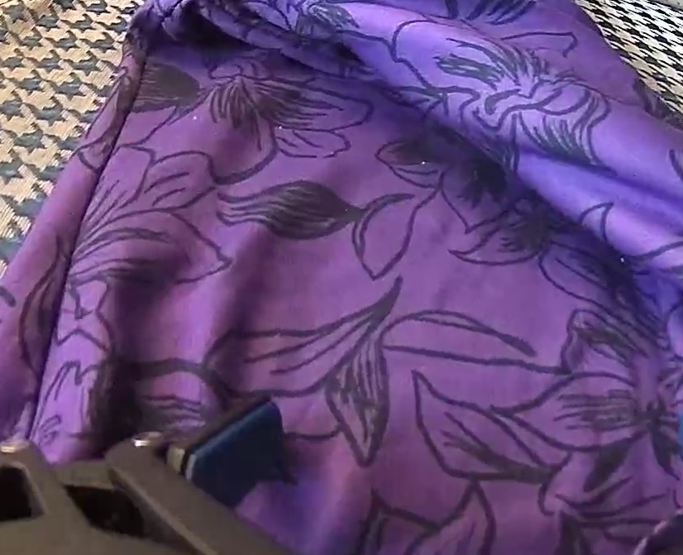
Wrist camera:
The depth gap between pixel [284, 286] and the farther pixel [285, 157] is 4.9 cm.
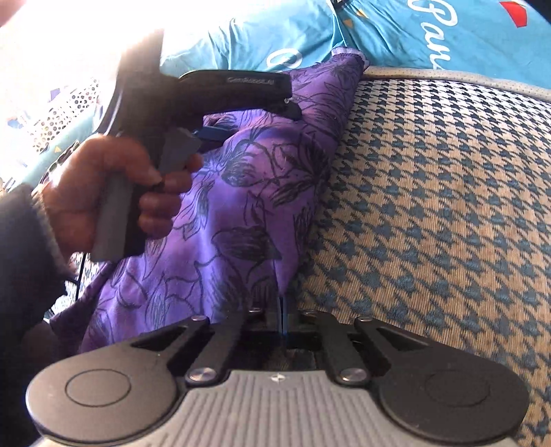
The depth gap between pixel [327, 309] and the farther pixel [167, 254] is 5.9 cm.
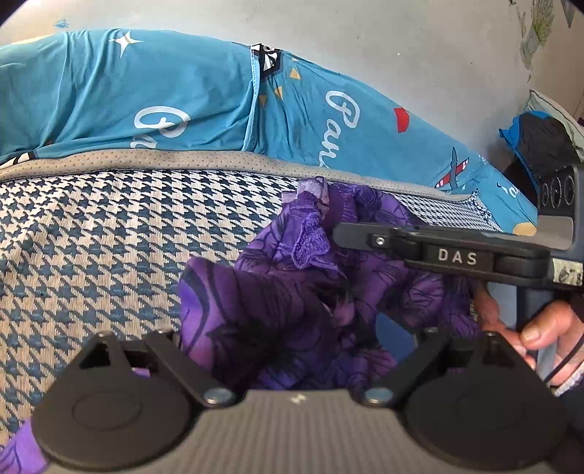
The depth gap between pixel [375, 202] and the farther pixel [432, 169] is 22.7 cm.
